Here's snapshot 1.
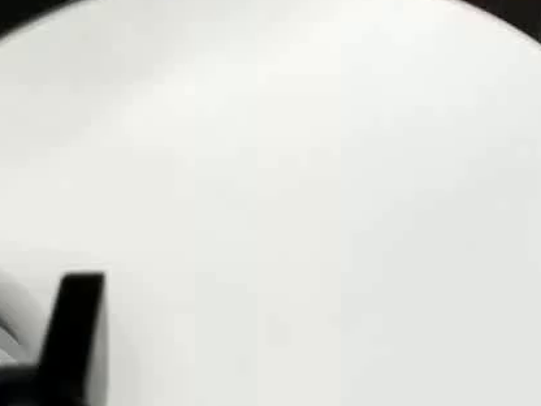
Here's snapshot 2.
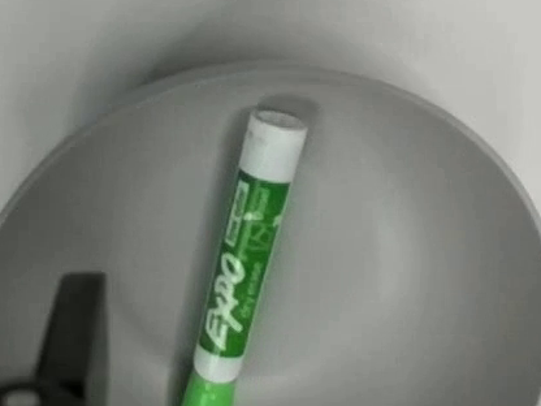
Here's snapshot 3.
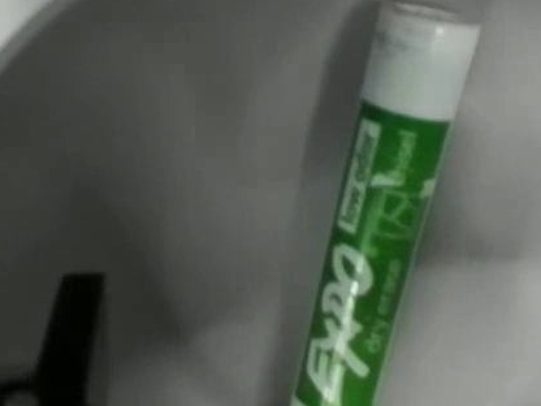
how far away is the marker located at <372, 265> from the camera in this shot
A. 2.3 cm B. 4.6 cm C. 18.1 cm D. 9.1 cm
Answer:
C
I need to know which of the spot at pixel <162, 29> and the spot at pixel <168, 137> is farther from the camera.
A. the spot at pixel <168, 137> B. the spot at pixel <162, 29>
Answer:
A
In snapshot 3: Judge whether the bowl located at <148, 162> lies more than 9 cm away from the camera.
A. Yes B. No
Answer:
A
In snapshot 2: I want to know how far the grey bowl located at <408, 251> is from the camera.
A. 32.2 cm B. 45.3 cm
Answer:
A
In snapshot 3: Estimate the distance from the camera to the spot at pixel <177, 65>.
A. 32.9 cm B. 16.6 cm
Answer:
B
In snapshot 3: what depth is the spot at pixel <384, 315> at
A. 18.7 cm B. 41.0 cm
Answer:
A
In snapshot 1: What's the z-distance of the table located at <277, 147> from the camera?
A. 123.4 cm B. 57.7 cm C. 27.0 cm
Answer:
B
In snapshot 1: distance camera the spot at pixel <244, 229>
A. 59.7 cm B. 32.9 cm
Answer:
A
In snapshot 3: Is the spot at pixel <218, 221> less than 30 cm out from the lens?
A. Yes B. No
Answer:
A
